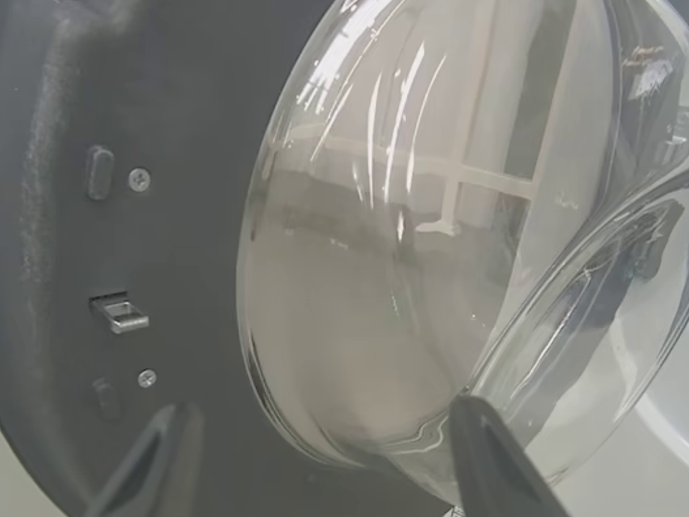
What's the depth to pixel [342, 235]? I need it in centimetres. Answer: 25.2 centimetres
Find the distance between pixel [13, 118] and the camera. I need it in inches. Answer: 7.3 inches
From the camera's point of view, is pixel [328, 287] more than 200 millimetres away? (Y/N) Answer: Y
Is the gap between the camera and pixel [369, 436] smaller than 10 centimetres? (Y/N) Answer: N
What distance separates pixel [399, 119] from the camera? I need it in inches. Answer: 9.9 inches
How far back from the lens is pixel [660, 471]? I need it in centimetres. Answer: 56.1 centimetres
